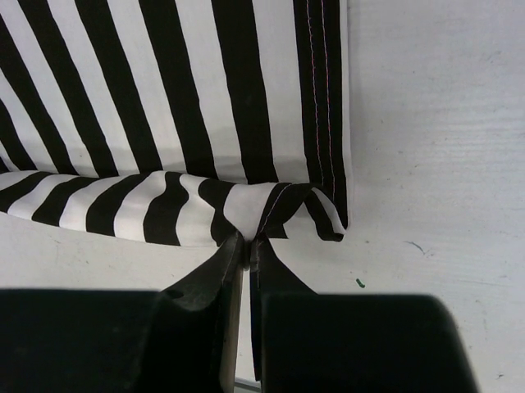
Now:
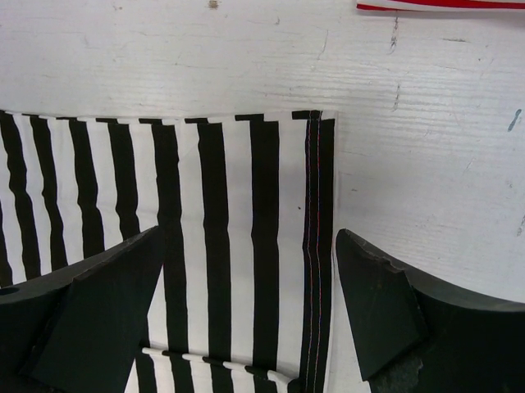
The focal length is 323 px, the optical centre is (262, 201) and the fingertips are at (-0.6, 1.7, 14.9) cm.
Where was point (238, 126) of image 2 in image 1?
out of view
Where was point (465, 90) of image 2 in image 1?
out of view
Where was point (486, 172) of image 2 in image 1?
out of view
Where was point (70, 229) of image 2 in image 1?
out of view
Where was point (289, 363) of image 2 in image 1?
[293, 161]
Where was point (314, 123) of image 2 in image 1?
out of view
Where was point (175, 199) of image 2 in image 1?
out of view
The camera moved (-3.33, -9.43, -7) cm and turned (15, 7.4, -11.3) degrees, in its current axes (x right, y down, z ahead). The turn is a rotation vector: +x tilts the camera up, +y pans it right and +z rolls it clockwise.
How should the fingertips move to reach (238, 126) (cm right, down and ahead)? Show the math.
In image 1: out of view, so can't triangulate
Estimated depth ≈ 21.7 cm
Right of the camera = (x - centre x) * depth / focal length = (238 - 262) * 21.7 / 323 = -1.6 cm
Down from the camera = (y - centre y) * depth / focal length = (126 - 201) * 21.7 / 323 = -5.0 cm
Offset = (right, down, depth) - fingertips = (-1.6, -5.0, 21.7) - (-0.6, 1.7, 14.9) = (-1.0, -6.7, 6.8) cm
Would closing now pinch that exact spot? no
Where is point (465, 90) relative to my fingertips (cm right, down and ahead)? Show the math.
In image 1: out of view, so can't triangulate
Estimated depth ≈ 17.7 cm
Right of the camera ≈ 11.3 cm
Down from the camera ≈ -6.2 cm
Offset = (right, down, depth) - fingertips = (11.3, -6.2, 17.7) - (-0.6, 1.7, 14.9) = (11.9, -7.9, 2.8) cm
Would closing now pinch that exact spot? no
